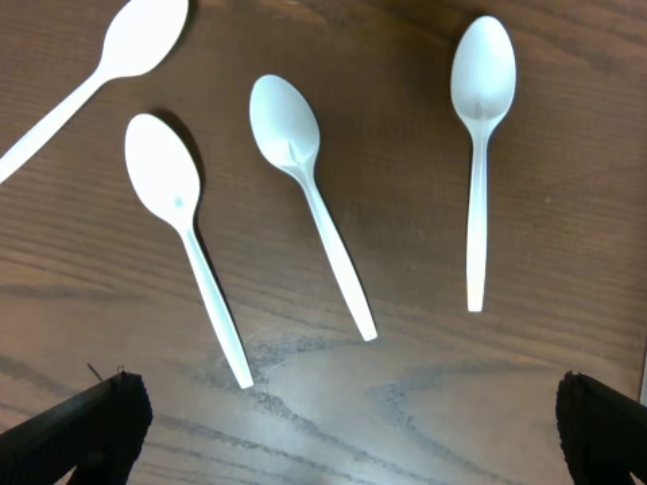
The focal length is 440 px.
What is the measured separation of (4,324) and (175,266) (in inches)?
4.34

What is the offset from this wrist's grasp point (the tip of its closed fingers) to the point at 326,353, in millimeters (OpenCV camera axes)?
(-2, 33, 168)

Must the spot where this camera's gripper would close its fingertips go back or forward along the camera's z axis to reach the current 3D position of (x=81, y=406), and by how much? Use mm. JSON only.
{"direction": "back", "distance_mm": 18}

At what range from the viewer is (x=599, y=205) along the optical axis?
0.832ft

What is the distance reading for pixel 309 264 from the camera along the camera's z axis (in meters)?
0.263

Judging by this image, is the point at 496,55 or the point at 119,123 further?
the point at 119,123

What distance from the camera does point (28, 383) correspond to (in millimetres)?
272

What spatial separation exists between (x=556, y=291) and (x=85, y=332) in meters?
0.284

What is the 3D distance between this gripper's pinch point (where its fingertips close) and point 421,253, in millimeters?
175

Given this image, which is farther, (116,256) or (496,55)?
(116,256)

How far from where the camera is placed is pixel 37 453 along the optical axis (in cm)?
6.6

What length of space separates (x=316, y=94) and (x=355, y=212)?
0.074m

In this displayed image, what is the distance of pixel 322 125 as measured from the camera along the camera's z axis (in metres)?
0.262

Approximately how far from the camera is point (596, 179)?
254 millimetres

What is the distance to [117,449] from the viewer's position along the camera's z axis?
87 millimetres

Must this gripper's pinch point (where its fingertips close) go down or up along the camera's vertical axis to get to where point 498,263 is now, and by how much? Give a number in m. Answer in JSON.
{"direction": "up", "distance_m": 0.021}

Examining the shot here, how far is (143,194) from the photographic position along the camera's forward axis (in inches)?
10.23

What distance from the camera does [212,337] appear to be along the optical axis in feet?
0.873

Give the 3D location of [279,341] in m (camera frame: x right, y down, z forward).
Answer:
(-0.026, 0.059, 0.264)

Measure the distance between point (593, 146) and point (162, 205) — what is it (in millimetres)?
259

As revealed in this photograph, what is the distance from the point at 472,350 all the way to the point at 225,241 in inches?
6.36

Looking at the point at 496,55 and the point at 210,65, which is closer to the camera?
the point at 496,55

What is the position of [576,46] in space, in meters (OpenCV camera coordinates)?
(0.152, -0.118, 0.254)

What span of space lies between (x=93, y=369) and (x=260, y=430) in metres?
0.107

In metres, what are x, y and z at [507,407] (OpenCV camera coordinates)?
(0.111, 0.100, 0.257)
